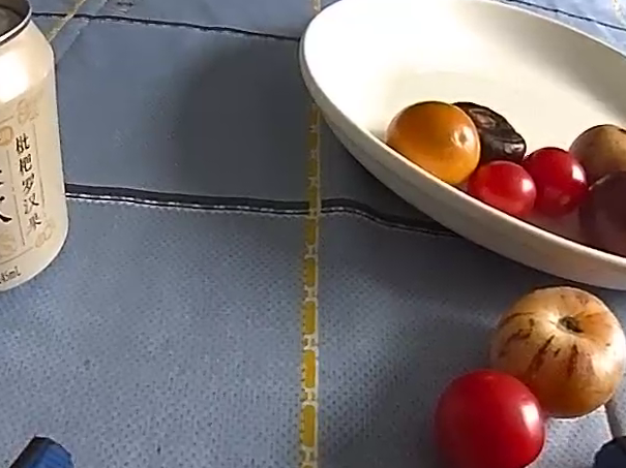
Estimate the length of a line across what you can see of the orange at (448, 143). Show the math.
Actual span ≈ 3.6 cm
Opposite edges: (400, 111), (478, 163)
Span in the image = √((478 − 400)² + (163 − 111)²) = 94 px
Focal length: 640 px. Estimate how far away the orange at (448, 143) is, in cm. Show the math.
Distance = focal length × actual span ÷ span in the image = 640 × 3.6 ÷ 94 = 24.5 cm
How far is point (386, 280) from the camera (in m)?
0.232
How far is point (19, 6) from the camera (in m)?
0.163
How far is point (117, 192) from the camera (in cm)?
24.4
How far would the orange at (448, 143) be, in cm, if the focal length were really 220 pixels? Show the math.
Distance = focal length × actual span ÷ span in the image = 220 × 3.6 ÷ 94 = 8.4 cm
